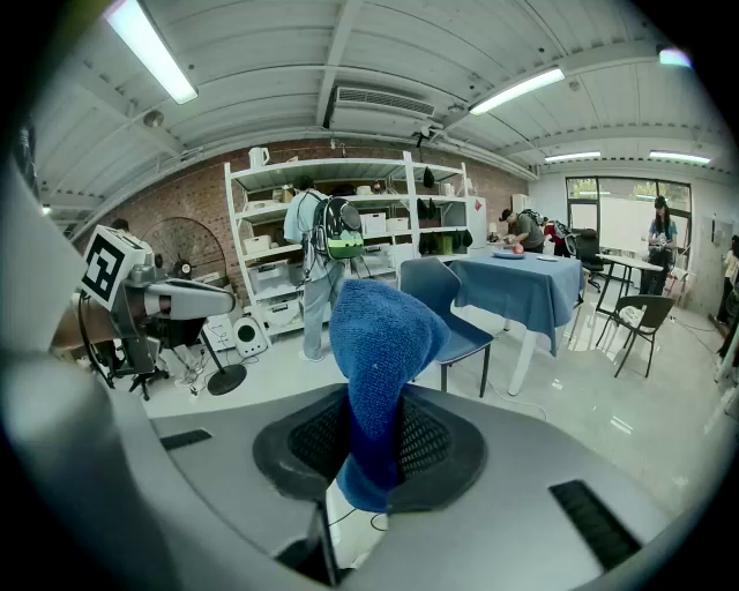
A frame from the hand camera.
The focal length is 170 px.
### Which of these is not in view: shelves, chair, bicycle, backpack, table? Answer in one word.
Bicycle

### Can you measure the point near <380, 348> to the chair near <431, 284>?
About 1.04m

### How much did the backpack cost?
The photo can't show what the backpack cost.

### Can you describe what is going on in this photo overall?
A gripper holds up a piece of fabric in a bright indoor room with a shiny floor. Behind it are white shelves, a table with a cover, some chairs and several people, including one with a backpack facing the shelves.

